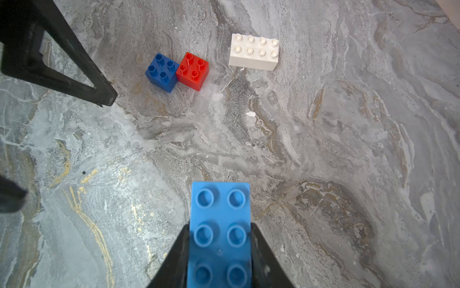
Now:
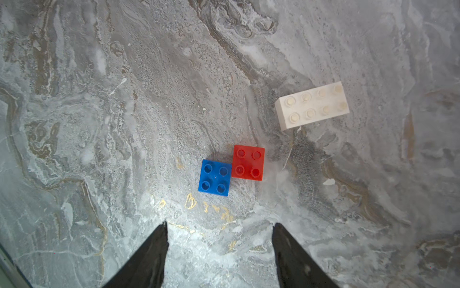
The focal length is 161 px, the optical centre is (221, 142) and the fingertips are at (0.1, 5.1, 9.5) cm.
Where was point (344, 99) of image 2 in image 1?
[277, 53]
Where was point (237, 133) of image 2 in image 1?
[194, 54]
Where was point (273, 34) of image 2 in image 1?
[246, 0]
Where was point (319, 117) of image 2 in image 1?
[255, 56]
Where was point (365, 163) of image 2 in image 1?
[281, 110]
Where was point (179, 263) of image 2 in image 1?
[105, 133]
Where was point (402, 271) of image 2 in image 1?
[283, 198]
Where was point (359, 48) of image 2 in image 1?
[302, 33]
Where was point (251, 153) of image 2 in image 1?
[198, 60]
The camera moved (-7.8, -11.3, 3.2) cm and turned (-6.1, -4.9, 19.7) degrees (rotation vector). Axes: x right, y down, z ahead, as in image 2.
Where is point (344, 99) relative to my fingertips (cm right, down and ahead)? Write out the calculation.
Same point in image 1: (277, 53)
Lens distortion: small
Corrected for the turn = (277, 53) rotated by (6.1, 4.9, -19.7) degrees = (257, 8)
Shift in y = 8 - 99 = -91 px
Pixels from centre = 8 - 142 = -134 px
Depth = (focal length * move down - pixels from centre * move ahead) / shift = (161 * (-11.3) - (-134) * 3.2) / (-91) = (-1819.3 - (-428.8)) / (-91) = -1390.5 / (-91) = 15.3 cm
Right of the camera ~ 11.8 cm
Down from the camera ~ -3.8 cm
From the fingertips = (right, down, depth) - fingertips = (11.8, -3.8, 15.3) - (0.1, 5.1, 9.5) = (11.7, -8.9, 5.8) cm
Between the fingers? no
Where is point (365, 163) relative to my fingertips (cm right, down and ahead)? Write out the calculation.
Same point in image 1: (281, 110)
Lens distortion: small
Corrected for the turn = (281, 110) rotated by (6.1, 4.9, -19.7) degrees = (281, 68)
Shift in y = 68 - 163 = -95 px
Pixels from centre = 68 - 142 = -74 px
Depth = (focal length * move down - pixels from centre * move ahead) / shift = (161 * (-11.3) - (-74) * 3.2) / (-95) = (-1819.3 - (-236.8)) / (-95) = -1582.5 / (-95) = 16.7 cm
Right of the camera ~ 15.1 cm
Down from the camera ~ 2.1 cm
From the fingertips = (right, down, depth) - fingertips = (15.1, 2.1, 16.7) - (0.1, 5.1, 9.5) = (15.0, -3.0, 7.2) cm
Between the fingers? no
